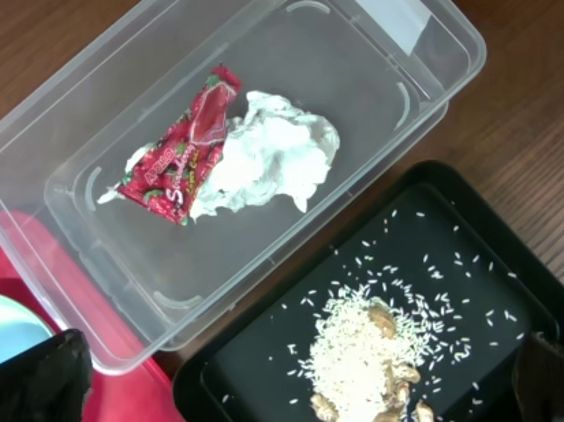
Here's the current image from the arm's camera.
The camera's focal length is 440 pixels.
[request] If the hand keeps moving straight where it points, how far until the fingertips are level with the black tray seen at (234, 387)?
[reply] 18.3 cm.
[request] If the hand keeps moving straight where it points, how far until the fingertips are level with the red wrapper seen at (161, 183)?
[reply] 23.2 cm.
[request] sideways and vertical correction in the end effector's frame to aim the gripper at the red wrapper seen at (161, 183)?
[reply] Left: 10.7 cm, down: 6.3 cm.
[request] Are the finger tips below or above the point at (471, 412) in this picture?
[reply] Above.
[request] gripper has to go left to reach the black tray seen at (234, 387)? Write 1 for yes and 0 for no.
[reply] 1
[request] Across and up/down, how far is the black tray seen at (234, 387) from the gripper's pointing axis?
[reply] Left: 5.5 cm, down: 21.9 cm.
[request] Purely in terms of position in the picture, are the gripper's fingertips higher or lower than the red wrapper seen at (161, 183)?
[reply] Lower.
